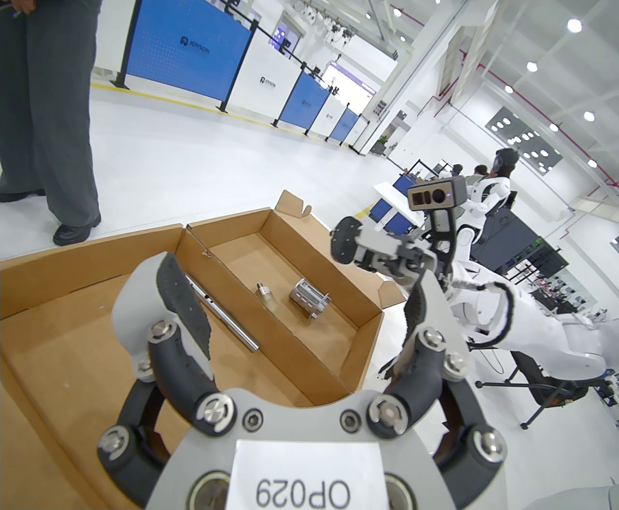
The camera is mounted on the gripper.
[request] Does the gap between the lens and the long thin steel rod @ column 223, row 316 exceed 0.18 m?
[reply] Yes
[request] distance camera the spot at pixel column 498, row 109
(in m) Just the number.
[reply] 5.14
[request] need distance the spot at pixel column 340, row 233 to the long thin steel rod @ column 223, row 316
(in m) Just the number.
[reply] 0.19
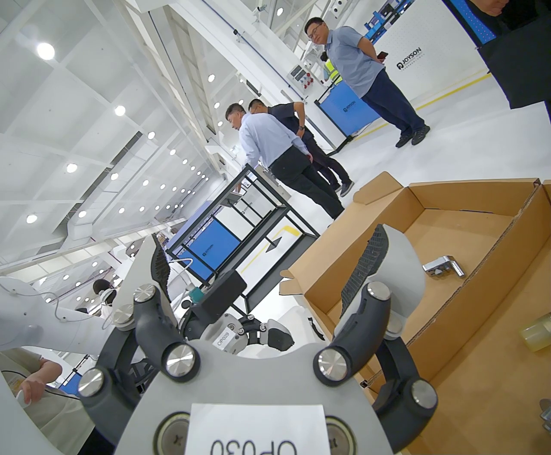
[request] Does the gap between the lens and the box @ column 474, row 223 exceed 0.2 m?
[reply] Yes
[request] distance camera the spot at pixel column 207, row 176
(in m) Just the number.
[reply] 6.05
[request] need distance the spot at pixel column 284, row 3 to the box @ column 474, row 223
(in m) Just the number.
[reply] 6.15
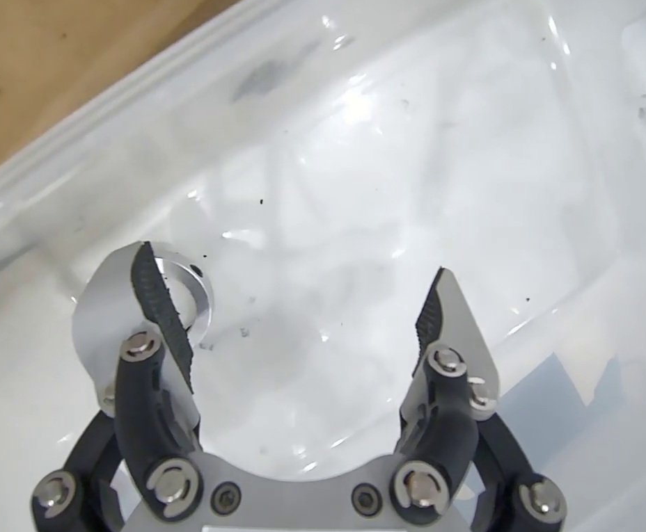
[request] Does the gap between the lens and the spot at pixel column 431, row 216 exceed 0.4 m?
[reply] No
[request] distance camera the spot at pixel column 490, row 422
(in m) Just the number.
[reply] 0.08
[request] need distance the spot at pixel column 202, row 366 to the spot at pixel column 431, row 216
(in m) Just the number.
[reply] 0.14
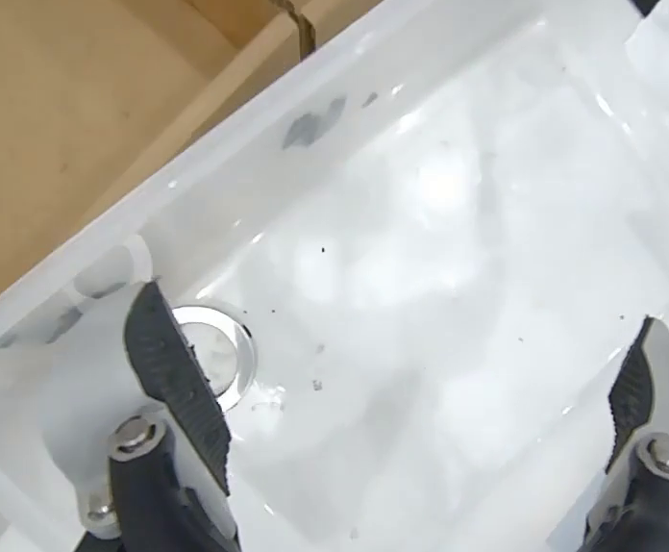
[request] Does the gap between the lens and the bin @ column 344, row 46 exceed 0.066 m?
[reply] Yes
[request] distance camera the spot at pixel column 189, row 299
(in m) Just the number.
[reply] 0.21
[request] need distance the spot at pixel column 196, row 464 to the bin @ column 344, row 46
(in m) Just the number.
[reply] 0.12
